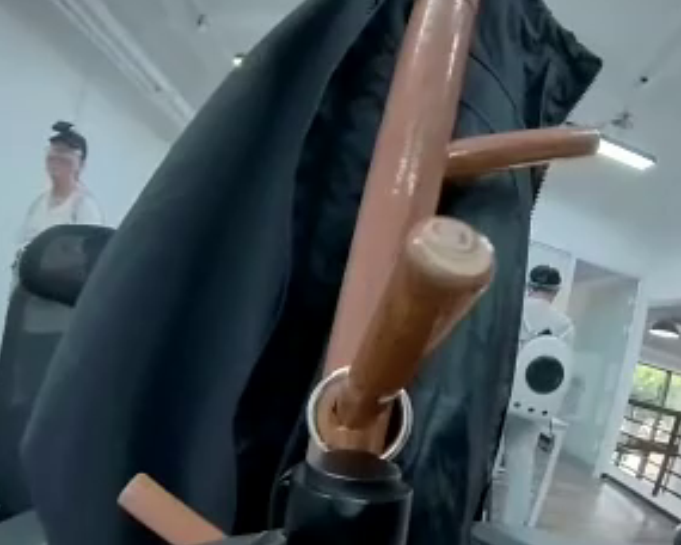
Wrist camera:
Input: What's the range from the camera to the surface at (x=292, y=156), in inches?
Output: 7.9 in
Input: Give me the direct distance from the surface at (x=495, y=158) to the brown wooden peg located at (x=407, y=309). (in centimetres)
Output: 11.8 cm
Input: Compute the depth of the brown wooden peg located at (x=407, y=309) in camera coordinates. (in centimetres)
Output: 7.2 cm
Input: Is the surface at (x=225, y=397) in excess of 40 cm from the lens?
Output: no
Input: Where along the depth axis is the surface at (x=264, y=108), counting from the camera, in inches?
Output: 8.1 in
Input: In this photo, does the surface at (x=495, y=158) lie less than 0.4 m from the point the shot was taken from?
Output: yes
